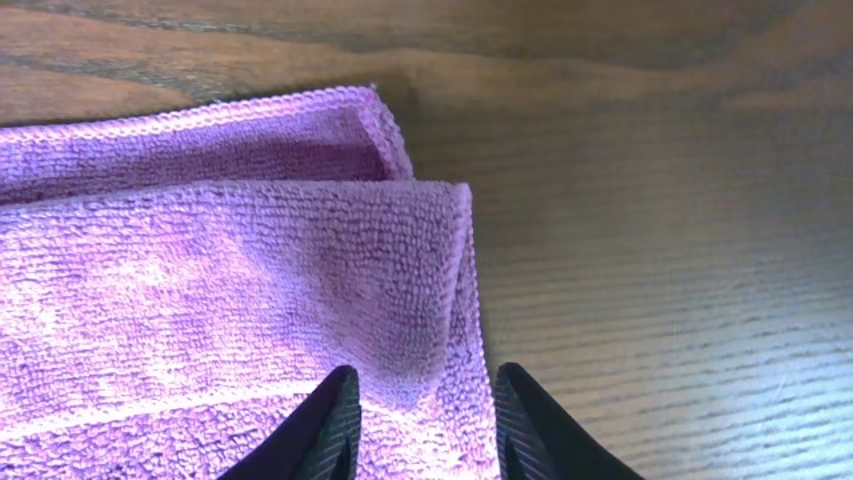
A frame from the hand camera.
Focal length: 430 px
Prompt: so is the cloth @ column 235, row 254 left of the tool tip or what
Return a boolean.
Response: true

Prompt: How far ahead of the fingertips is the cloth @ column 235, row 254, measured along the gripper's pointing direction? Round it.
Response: 2 centimetres ahead.

